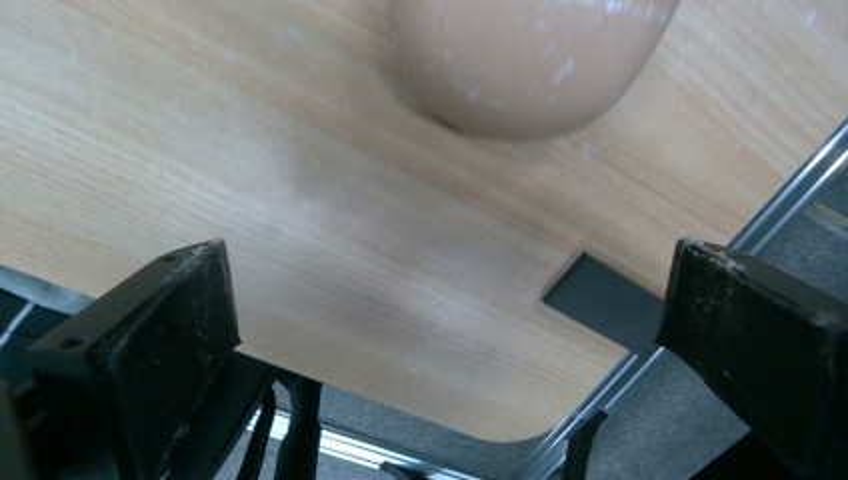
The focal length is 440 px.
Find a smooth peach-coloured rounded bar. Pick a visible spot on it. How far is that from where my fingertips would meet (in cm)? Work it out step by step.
Where the fingertips would meet: pixel (457, 273), depth ≈ 11.2 cm
Smooth peach-coloured rounded bar: pixel (525, 61), depth ≈ 8.1 cm
Ahead = object depth − fingertip depth = 8.1 − 11.2 = -3.1 cm
Right of the fingertips ≈ 1.0 cm
Down from the fingertips ≈ -4.2 cm
Distance = √(ahead² + right² + down²) = √((-3.1)² + 1.0² + (-4.2)²) = 5.3 cm
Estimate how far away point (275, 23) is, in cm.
10.2
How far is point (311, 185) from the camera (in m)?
0.119
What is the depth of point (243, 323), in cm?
13.8
